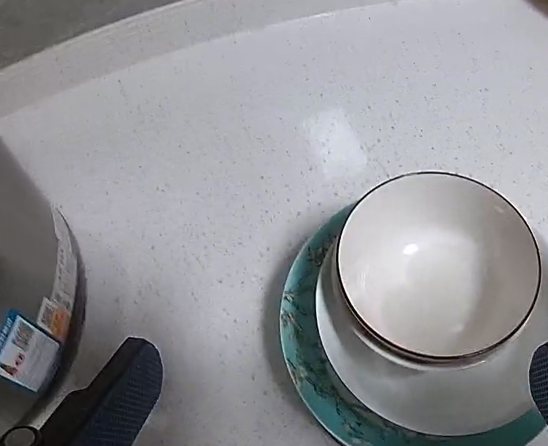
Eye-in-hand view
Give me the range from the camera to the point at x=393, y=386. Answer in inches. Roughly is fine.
Approximately 9 in
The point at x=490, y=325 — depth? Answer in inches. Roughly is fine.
Approximately 9 in
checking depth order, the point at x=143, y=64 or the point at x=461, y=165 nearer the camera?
The point at x=461, y=165
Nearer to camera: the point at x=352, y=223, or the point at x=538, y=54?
The point at x=352, y=223
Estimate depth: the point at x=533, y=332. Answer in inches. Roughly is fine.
Approximately 9 in
